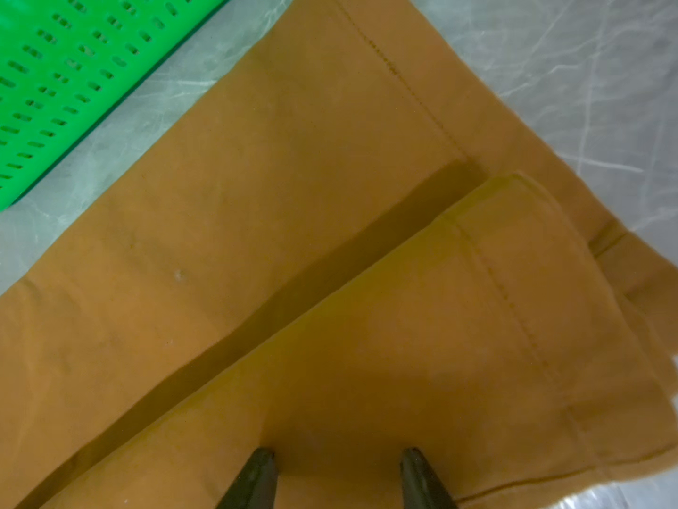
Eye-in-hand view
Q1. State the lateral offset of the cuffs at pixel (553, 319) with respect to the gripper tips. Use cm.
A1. That's 6.0 cm right.

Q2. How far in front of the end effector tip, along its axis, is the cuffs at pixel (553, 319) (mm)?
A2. The cuffs at pixel (553, 319) is 11 mm ahead.

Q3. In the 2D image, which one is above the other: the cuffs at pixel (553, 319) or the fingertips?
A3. The cuffs at pixel (553, 319) appears above the fingertips in the 2D image.

